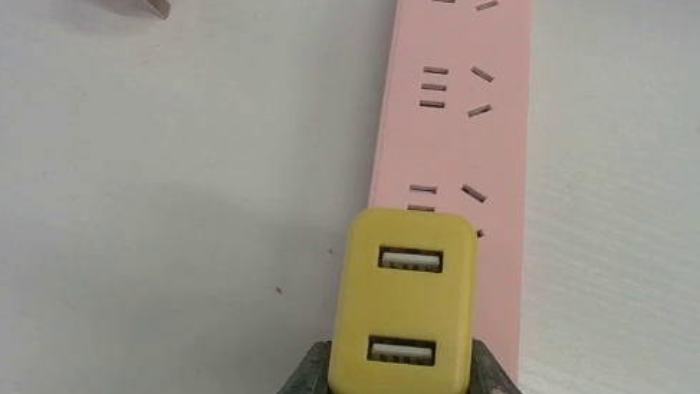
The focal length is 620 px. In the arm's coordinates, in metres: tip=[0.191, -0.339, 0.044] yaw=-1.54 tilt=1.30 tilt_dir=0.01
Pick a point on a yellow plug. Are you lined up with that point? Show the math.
Yellow plug: pixel (407, 307)
Where the gripper would land if lowered vertically: (403, 354)
Error right in the image ≈ -0.001 m
Error up in the image ≈ -0.002 m
Image right, in the arm's axes = (cos(yaw), sin(yaw)) = (cos(-1.54), sin(-1.54)) = (0.031, -1.000)
Image up, in the arm's axes = (-sin(yaw), cos(yaw)) = (1.000, 0.031)
Move = error right × image right + error up × image up = -0.001 × (0.031, -1.000) + (-0.002) × (1.000, 0.031) = (-0.002, 0.001) m
Target = tip + move = (0.191, -0.339) + (-0.002, 0.001) = (0.189, -0.338) m
Length of the move = √((-0.002)² + 0.001²) = 0.002 m
Lined up (within 0.02 m)? 0.002 < 0.02, so yes
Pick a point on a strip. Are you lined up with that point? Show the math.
Strip: pixel (467, 89)
Where the gripper would land if lowered vertically: (403, 354)
Error right in the image ≈ 0.020 m
Error up in the image ≈ 0.083 m
Image right, in the arm's axes = (cos(yaw), sin(yaw)) = (cos(-1.54), sin(-1.54)) = (0.031, -1.000)
Image up, in the arm's axes = (-sin(yaw), cos(yaw)) = (1.000, 0.031)
Move = error right × image right + error up × image up = 0.020 × (0.031, -1.000) + 0.083 × (1.000, 0.031) = (0.084, -0.017) m
Target = tip + move = (0.191, -0.339) + (0.084, -0.017) = (0.275, -0.356) m
Length of the move = √(0.084² + (-0.017)²) = 0.086 m
Lined up (within 0.02 m)? 0.086 ≥ 0.02, so no
